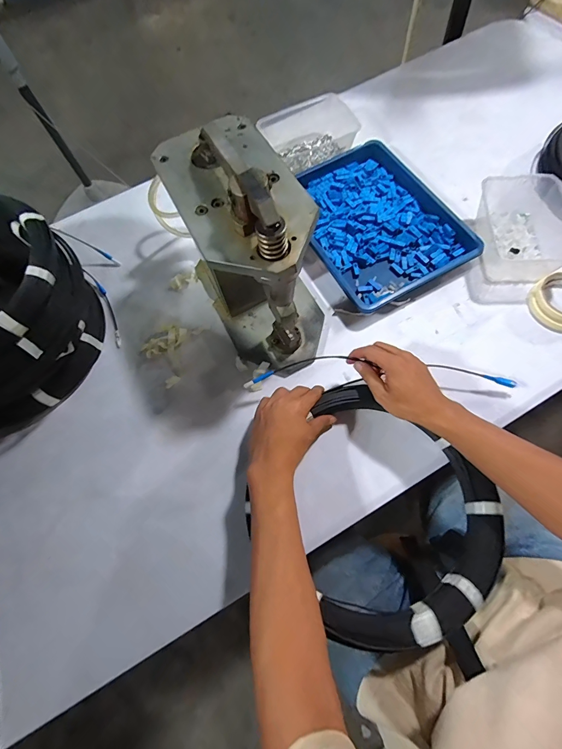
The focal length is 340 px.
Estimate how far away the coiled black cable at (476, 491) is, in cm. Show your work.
Opposite edges: (363, 382), (363, 651)
True size ≈ 32.9 cm
Size in pixels = 651 − 382 = 269 px
Distance from the camera = focal length × true size / size in pixels = 340 × 32.9 / 269 = 41.6 cm
